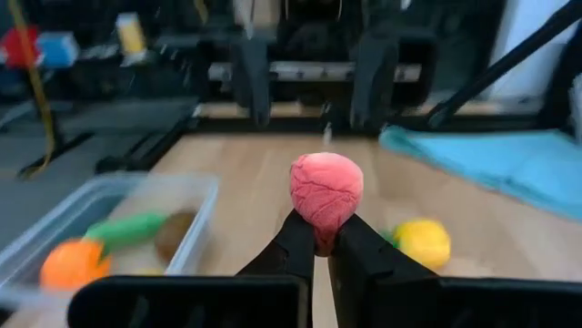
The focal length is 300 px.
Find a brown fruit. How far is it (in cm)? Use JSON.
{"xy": [173, 231], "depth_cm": 30.8}
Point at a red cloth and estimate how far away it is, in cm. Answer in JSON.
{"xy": [326, 189], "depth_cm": 8.9}
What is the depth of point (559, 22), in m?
0.45
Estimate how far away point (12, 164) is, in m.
2.28
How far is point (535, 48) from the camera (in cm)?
46.9
